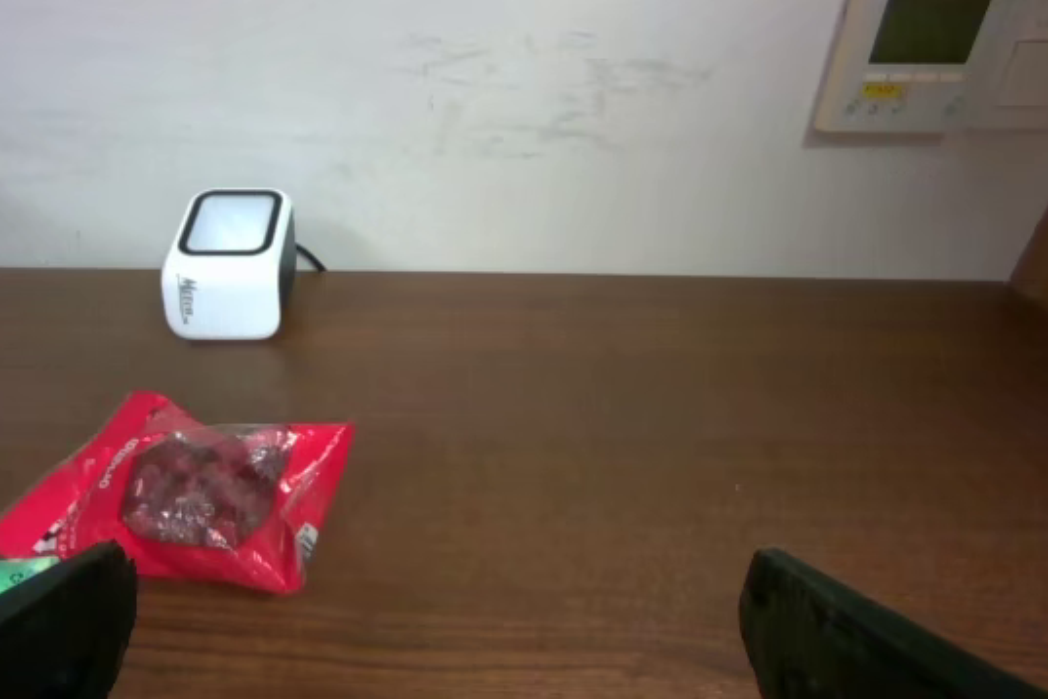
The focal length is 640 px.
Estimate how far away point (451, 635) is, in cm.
27.5
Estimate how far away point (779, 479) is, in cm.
36.6
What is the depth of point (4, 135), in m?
0.568
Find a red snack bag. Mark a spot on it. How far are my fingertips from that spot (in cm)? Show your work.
Where the fingertips would meet: at (434, 578), depth: about 9.5 cm
Red snack bag: at (209, 494), depth: about 29.0 cm
Ahead = object depth - fingertip depth = 29.0 - 9.5 = 19.5 cm
Right of the fingertips: about -10.3 cm
Down from the fingertips: about 3.4 cm
Total distance = sqrt(ahead^2 + right^2 + down^2) = sqrt(19.5^2 + (-10.3)^2 + 3.4^2) = 22.3 cm
